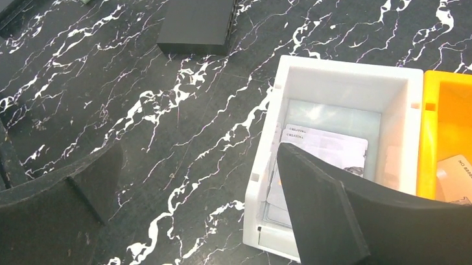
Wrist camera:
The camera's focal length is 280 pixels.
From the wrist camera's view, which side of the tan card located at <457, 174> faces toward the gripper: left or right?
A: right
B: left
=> B: left
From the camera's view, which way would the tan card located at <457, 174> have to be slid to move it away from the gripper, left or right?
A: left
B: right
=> B: right
